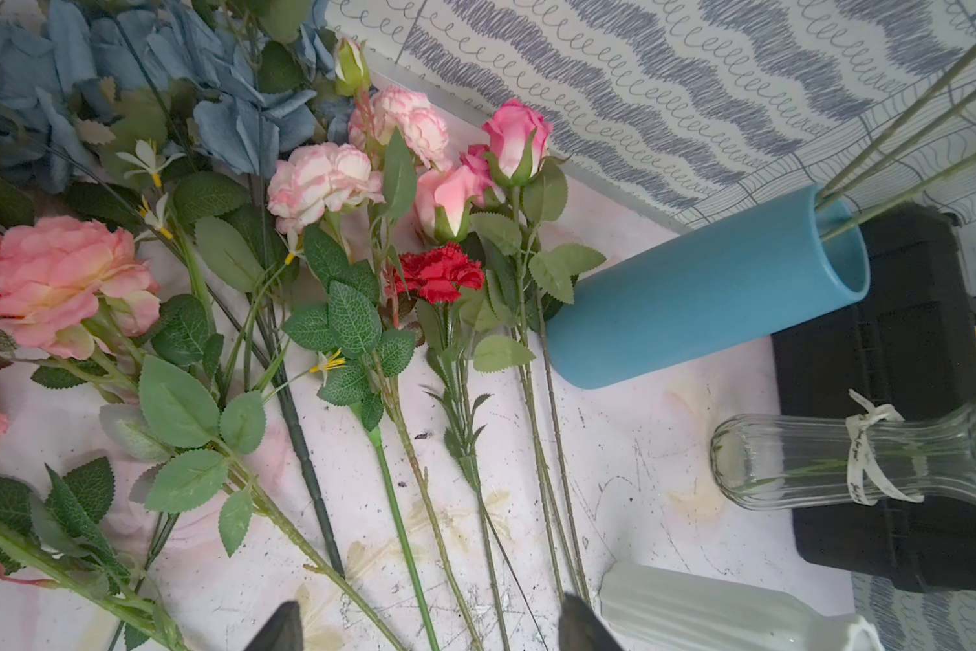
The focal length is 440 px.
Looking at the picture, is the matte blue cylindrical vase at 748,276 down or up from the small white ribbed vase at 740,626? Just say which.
up
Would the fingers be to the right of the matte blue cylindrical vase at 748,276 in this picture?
no
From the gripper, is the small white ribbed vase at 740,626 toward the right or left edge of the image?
right
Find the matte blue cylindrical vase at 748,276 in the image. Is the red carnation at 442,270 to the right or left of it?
left
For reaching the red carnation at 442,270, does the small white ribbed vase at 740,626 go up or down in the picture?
up
